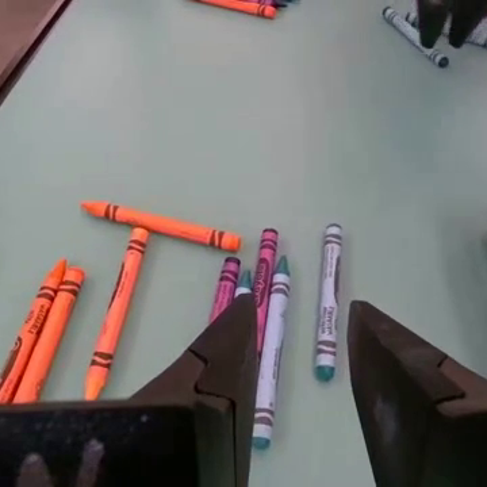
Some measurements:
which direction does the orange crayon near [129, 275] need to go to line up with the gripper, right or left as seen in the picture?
right
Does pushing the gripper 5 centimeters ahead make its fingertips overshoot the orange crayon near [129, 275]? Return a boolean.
false
